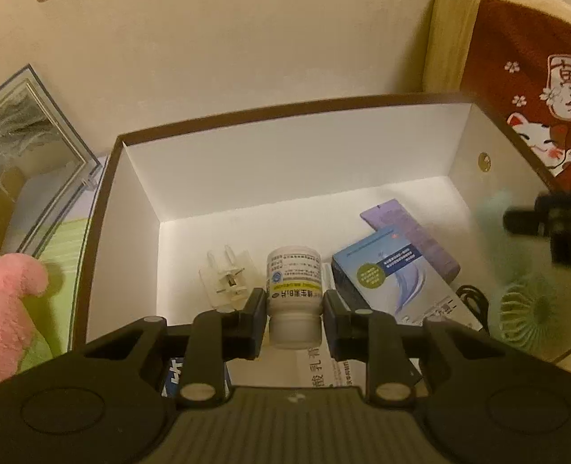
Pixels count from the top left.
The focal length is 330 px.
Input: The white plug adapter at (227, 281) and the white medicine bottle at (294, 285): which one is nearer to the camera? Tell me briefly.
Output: The white medicine bottle is closest.
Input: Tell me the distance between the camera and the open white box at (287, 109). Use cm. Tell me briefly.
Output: Close to 26.3 cm.
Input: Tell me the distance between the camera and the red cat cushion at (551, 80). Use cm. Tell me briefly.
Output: Depth: 23.4 cm.
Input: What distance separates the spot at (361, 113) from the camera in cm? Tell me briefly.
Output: I'd estimate 27.2 cm.
